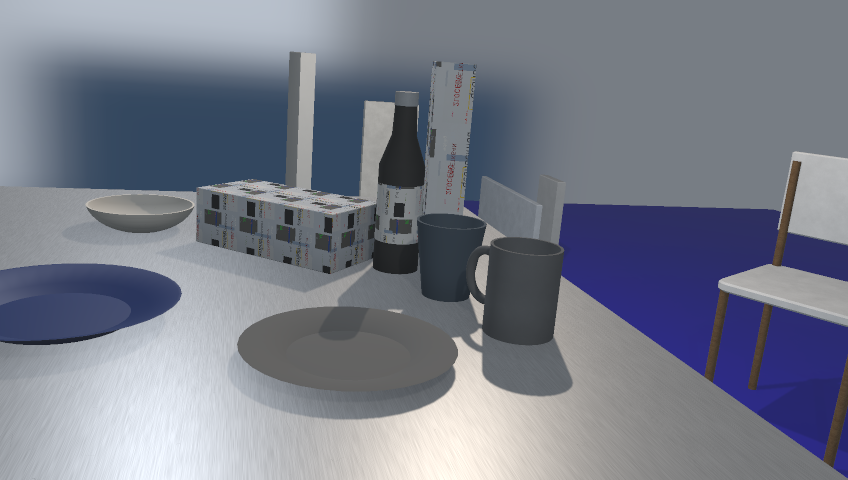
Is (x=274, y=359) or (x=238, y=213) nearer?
(x=274, y=359)

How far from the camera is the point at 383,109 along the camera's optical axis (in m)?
3.985

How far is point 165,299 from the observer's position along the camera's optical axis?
73.3 cm

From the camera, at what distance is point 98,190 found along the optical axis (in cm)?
130.7

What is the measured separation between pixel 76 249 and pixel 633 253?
392.7 cm

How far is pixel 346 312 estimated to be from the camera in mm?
749

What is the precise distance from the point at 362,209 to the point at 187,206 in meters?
0.317

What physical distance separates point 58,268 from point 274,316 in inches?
10.54

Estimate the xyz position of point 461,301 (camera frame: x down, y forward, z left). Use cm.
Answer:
(7.2, 85.3, -4.4)

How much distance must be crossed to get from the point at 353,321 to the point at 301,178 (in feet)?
10.085

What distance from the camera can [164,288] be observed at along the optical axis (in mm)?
762

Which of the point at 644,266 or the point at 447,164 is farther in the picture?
the point at 644,266

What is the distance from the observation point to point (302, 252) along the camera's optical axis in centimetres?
93.2

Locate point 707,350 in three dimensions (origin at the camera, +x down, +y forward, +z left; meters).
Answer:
(0.447, 2.937, -1.148)

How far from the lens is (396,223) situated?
924 millimetres

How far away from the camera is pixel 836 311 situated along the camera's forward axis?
2018 millimetres

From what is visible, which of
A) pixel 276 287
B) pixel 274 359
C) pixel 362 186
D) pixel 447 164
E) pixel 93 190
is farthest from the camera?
pixel 362 186

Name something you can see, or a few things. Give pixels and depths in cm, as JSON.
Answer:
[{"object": "box", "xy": [287, 224], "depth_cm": 93.6}]
